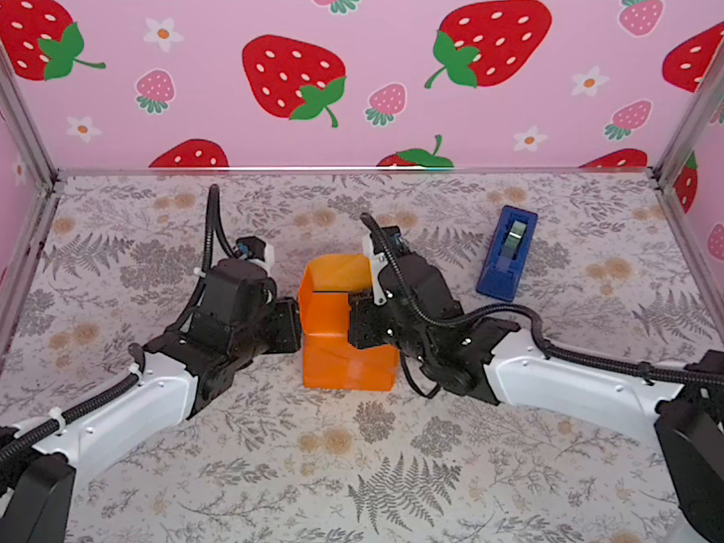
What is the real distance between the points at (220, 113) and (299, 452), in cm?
61.0
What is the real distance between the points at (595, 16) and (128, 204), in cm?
85.9
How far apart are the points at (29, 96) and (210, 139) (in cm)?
31.9
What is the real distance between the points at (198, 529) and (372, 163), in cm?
71.9
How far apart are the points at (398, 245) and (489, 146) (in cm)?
55.0
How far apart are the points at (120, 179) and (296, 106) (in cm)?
36.5
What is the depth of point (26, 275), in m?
1.126
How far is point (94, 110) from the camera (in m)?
1.163
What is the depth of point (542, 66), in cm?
111.0
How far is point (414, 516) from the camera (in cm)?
84.8
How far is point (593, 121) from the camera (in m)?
1.189
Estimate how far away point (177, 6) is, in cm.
101.7
